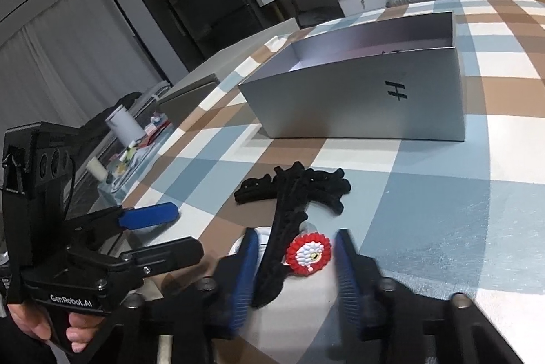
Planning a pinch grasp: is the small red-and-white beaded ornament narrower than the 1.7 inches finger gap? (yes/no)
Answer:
yes
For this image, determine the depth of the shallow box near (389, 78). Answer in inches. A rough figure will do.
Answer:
5 inches
